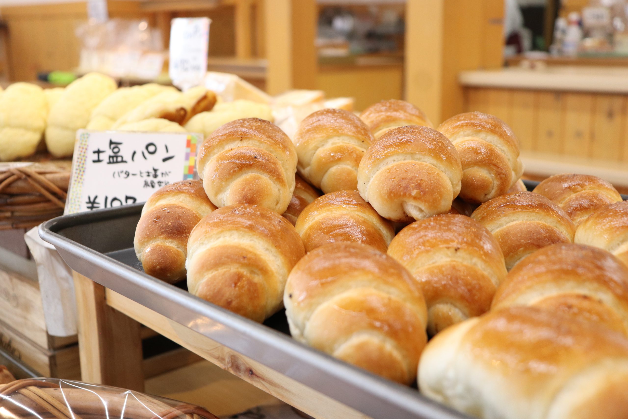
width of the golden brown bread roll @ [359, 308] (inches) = 3
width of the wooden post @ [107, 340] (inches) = 2
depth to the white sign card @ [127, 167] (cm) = 71
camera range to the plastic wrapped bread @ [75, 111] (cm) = 84
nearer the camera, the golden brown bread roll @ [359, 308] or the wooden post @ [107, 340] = golden brown bread roll
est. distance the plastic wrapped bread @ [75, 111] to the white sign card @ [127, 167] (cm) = 16
